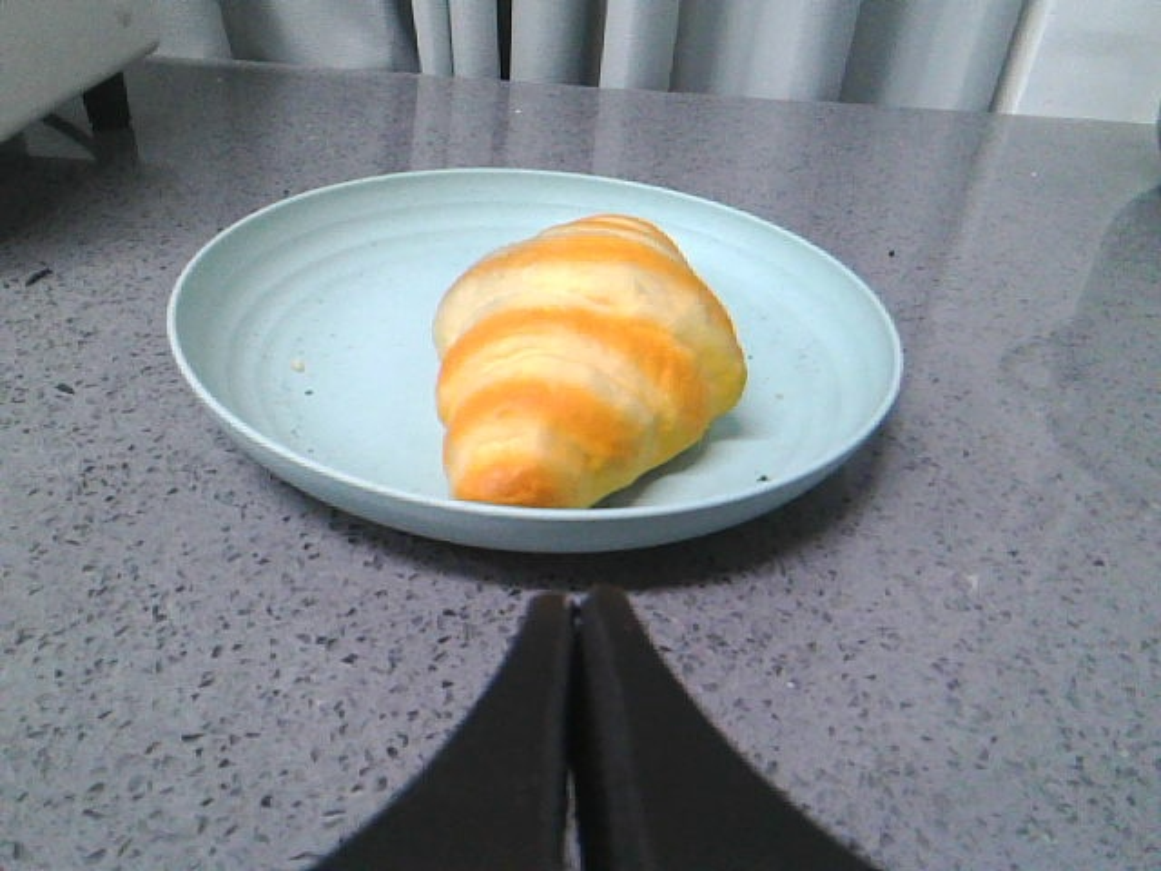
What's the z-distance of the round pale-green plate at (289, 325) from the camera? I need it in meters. 0.270
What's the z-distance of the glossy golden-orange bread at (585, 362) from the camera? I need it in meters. 0.204
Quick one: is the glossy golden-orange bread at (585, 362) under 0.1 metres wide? yes
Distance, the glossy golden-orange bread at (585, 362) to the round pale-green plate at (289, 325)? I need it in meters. 0.111
